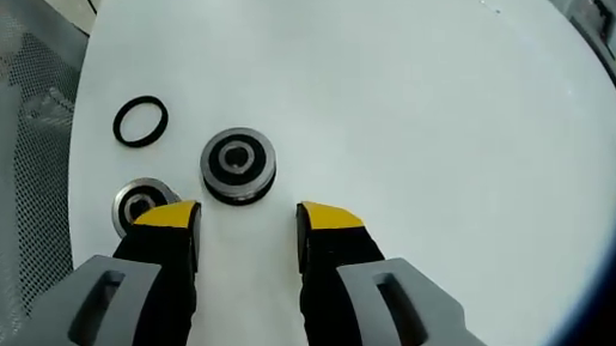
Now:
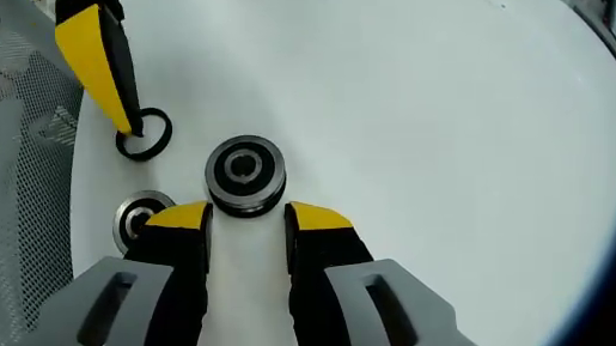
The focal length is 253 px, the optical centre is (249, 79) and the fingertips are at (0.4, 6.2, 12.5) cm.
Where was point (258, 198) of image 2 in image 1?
[250, 188]
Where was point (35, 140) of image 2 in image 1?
[32, 126]
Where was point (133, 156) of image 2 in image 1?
[130, 143]
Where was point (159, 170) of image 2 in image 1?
[156, 158]
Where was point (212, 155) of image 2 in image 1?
[207, 145]
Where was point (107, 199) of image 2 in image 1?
[104, 184]
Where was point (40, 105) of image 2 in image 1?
[32, 86]
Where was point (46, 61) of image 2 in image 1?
[38, 42]
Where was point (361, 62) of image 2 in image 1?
[354, 57]
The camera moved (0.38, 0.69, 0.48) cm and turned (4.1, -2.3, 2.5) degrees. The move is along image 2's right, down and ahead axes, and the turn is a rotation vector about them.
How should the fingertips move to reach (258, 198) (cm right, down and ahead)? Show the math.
Match in image 1: (250, 188)
Lens distortion: too large to triangulate
Depth: about 11.1 cm
Right of the camera: about 0.4 cm
Down from the camera: about 5.7 cm
Offset = (right, down, depth) - fingertips = (0.4, 5.7, 11.1) - (0.4, 6.2, 12.5) = (0.0, -0.5, -1.4) cm
Between the fingers? yes
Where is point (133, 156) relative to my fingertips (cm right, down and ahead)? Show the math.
Match in image 1: (130, 143)
Lens distortion: large, but it mostly cancels out here
Corrected for the turn = (130, 143) rotated by (-4.1, 2.3, -2.5) degrees = (143, 166)
Disparity in x = 143 - 133 = 10 px
Pixels from centre = 143 - 249 = -106 px
Depth = (focal length * move right - pixels from centre * move ahead) / disparity = (253 * 0.38 - (-106) * 0.48) / 10 = (96.14 - (-50.88)) / 10 = 147.02 / 10 = 14.7 cm
Right of the camera: about -7.6 cm
Down from the camera: about 5.0 cm
Offset = (right, down, depth) - fingertips = (-7.6, 5.0, 14.7) - (0.4, 6.2, 12.5) = (-8.0, -1.2, 2.2) cm
Between the fingers? no
